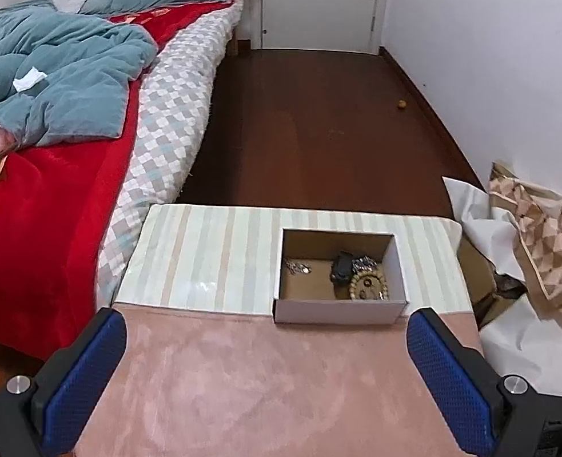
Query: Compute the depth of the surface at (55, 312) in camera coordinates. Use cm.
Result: It's roughly 49.7 cm from the lens.
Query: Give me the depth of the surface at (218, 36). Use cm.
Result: 124.5 cm from the camera.
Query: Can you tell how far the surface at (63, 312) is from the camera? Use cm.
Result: 49.3 cm from the camera.
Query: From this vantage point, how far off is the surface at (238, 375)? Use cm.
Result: That's 43.4 cm.
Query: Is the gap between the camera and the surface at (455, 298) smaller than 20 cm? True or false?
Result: false
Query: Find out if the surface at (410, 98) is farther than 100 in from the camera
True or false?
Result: false
